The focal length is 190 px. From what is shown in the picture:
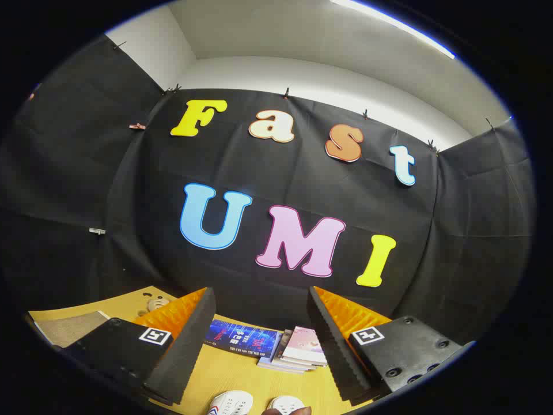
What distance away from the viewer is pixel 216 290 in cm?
77.6

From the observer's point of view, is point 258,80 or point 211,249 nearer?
point 211,249

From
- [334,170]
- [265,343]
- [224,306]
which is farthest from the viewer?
[334,170]

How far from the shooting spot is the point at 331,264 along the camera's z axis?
2.639ft

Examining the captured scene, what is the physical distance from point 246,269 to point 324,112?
1071mm

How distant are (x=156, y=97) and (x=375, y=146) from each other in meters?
1.63

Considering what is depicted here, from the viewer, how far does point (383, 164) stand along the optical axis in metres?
0.90

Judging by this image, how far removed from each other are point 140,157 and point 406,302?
190.8 cm

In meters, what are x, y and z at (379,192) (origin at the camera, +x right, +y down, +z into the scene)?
(0.531, -0.094, 0.868)

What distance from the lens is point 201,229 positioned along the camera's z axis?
850mm

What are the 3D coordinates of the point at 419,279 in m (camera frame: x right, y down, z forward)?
(0.785, 0.432, 0.728)

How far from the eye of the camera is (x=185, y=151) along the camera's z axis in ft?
3.16

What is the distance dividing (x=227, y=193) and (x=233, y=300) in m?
0.58

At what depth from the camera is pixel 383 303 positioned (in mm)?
752

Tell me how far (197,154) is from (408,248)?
128.5 cm

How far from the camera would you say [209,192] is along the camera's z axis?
0.88 metres

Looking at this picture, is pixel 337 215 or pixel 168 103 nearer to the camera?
pixel 337 215

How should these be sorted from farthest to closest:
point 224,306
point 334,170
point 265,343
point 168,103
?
point 168,103, point 334,170, point 224,306, point 265,343

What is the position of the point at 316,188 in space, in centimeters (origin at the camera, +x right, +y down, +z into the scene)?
(18.9, -10.2, 87.5)

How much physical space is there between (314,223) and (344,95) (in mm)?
1048

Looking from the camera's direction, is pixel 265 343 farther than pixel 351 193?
No

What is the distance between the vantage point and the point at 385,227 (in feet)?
2.73

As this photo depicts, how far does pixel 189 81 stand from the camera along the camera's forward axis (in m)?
1.19
